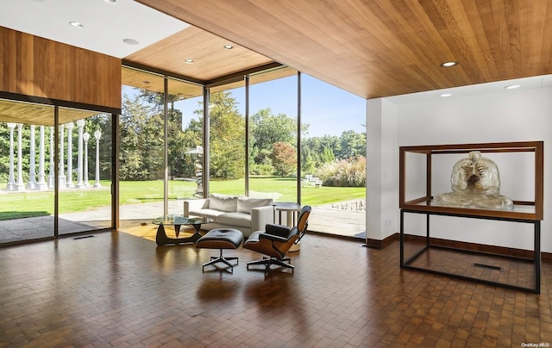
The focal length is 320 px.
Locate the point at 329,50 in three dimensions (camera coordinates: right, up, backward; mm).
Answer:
(554, 1273, -3258)

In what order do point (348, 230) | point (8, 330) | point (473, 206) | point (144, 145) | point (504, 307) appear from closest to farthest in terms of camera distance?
point (8, 330), point (504, 307), point (473, 206), point (348, 230), point (144, 145)

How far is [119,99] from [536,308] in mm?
7671

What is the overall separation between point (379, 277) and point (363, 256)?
96cm

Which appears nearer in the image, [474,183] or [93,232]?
[474,183]

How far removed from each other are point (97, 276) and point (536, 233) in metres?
5.20

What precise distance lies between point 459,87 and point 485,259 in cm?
262

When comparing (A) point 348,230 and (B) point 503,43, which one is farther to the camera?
(A) point 348,230

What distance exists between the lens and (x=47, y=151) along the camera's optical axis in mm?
6121

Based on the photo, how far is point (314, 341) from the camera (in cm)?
253

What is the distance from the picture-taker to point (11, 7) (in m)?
4.53

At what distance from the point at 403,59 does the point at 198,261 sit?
3.80 meters

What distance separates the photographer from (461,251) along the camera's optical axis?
516cm

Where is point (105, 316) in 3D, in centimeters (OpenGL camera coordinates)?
(-158, -132, -293)

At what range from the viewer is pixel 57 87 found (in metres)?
5.95

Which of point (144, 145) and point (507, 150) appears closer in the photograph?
point (507, 150)

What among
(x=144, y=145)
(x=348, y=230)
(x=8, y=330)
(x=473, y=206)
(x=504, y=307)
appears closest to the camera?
(x=8, y=330)

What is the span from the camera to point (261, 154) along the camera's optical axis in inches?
295

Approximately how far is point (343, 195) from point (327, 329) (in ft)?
12.9

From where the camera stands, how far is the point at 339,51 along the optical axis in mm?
3275

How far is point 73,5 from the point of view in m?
4.45

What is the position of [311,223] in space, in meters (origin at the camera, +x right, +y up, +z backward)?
(0.77, -1.06, -6.78)

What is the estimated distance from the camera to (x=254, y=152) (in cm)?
763
